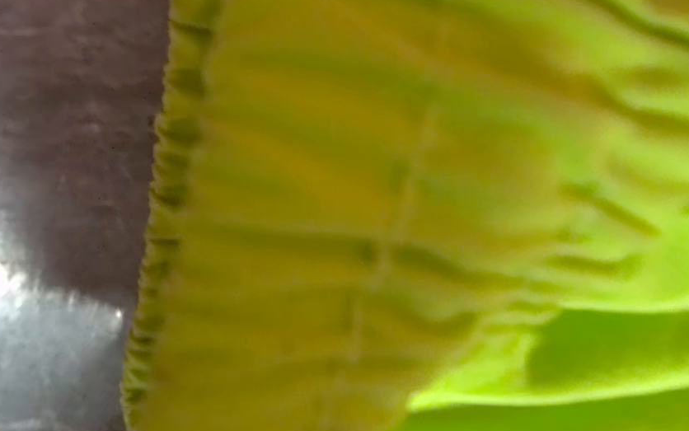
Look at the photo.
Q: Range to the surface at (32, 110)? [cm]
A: around 7.7 centimeters
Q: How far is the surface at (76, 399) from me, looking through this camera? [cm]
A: around 10.5 centimeters
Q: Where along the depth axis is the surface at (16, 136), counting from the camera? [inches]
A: around 3.1 inches
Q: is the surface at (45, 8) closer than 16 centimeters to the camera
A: yes
